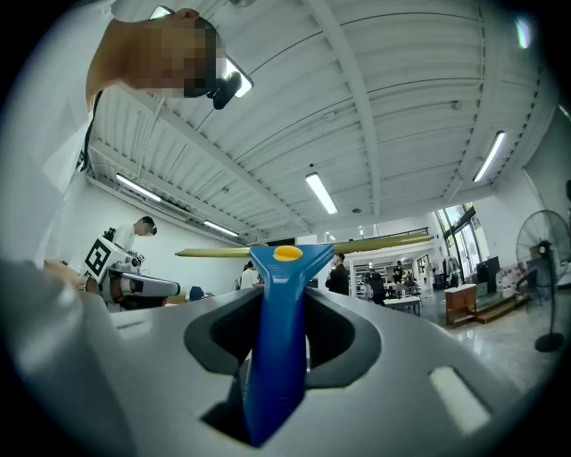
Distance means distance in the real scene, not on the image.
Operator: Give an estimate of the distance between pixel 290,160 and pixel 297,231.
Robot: around 263.2 centimetres
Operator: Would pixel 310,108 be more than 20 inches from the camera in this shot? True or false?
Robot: true
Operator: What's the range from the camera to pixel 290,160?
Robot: around 195.8 centimetres
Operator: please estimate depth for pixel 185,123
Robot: around 131.6 centimetres
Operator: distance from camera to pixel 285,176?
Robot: around 229.3 centimetres
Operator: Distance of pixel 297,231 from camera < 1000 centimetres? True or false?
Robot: true
